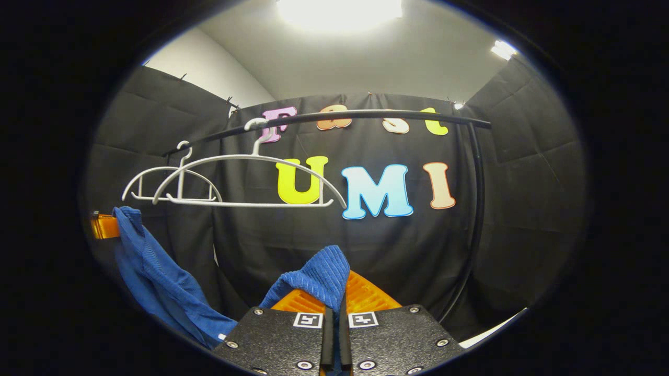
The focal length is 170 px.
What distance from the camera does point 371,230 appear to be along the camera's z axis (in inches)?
30.59

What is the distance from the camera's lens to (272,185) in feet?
3.038

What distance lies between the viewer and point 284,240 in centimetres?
81.4

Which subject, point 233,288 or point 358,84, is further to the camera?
point 358,84

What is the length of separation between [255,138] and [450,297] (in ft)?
6.088

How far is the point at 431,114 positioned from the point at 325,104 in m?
0.965

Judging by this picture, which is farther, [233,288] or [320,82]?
[320,82]

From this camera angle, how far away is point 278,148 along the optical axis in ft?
3.187

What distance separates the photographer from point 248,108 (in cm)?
104.2

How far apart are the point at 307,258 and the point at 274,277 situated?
0.820 ft

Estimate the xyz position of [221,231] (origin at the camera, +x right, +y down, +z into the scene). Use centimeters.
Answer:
(-71.6, 27.9, 85.2)

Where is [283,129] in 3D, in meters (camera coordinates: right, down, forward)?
(-0.345, -0.473, 1.002)

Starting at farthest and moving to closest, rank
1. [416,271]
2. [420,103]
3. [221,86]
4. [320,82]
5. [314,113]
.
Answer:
[320,82] > [221,86] > [420,103] > [416,271] > [314,113]

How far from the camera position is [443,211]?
0.756m

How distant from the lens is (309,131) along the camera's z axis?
0.971m

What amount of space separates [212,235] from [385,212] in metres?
1.062

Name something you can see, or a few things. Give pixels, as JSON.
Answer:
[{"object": "blue cloth", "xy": [157, 277]}]

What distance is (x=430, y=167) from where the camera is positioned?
32.06 inches
